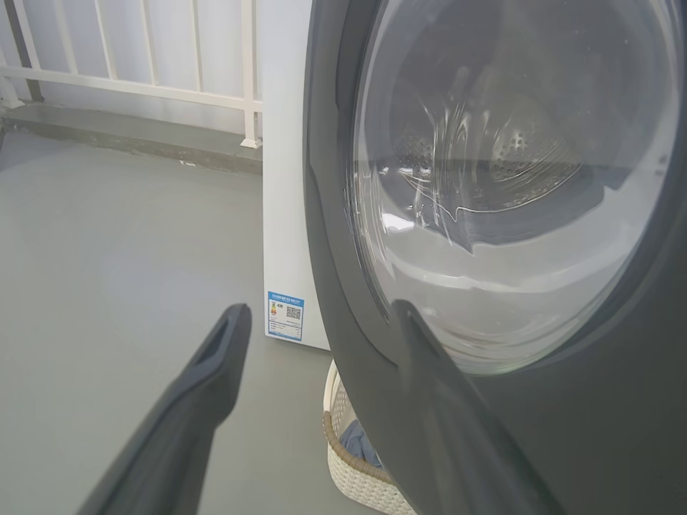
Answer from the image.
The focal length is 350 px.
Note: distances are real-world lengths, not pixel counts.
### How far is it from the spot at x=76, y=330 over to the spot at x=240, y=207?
about 21.8 inches

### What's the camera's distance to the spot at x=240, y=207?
about 42.1 inches

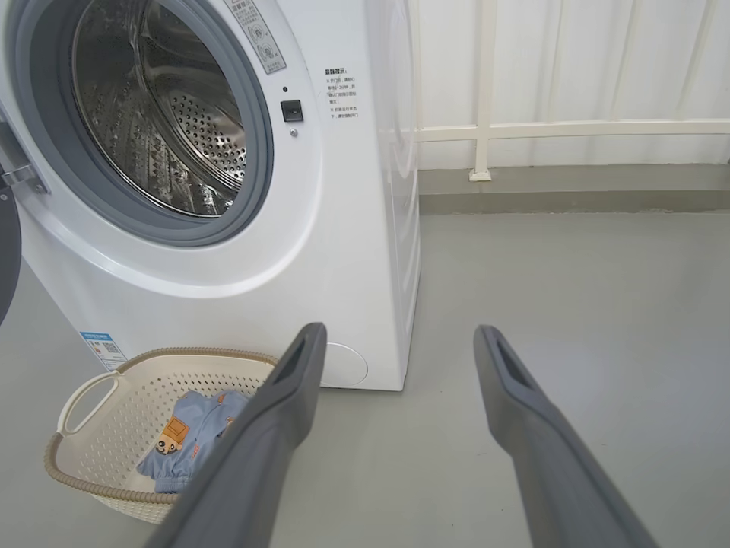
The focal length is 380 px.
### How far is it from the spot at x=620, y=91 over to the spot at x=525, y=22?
about 13.2 inches

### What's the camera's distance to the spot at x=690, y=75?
about 37.6 inches

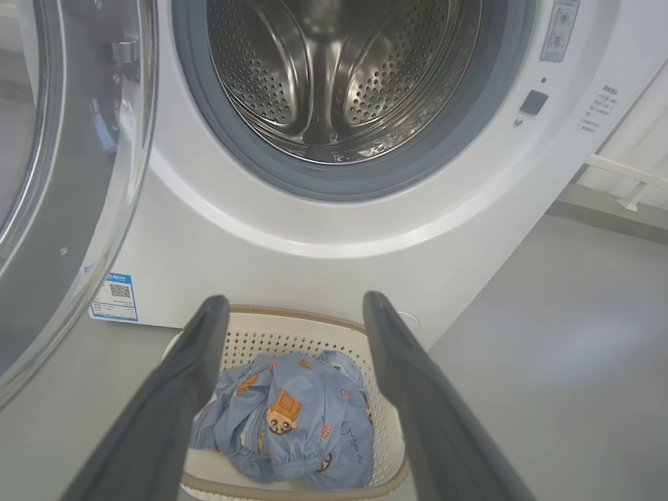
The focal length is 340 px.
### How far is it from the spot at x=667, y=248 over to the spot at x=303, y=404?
about 67.9 inches

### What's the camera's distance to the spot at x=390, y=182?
about 16.0 inches

